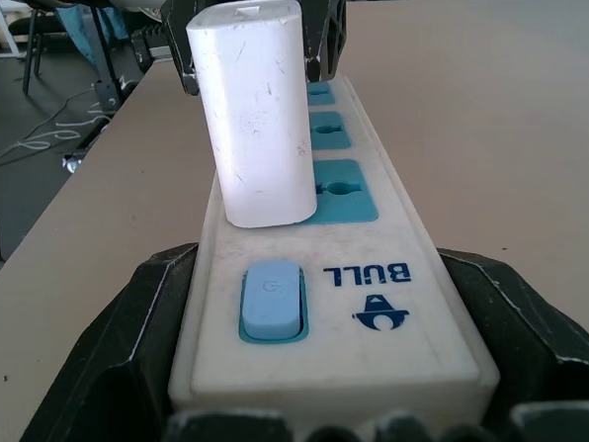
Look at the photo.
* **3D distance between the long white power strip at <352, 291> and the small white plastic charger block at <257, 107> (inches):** 1.6
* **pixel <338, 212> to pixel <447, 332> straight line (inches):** 1.5
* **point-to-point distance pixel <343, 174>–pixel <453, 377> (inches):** 2.5
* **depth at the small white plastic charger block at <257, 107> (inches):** 3.1
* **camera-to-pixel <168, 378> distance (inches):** 2.5
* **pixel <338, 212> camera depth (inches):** 3.8
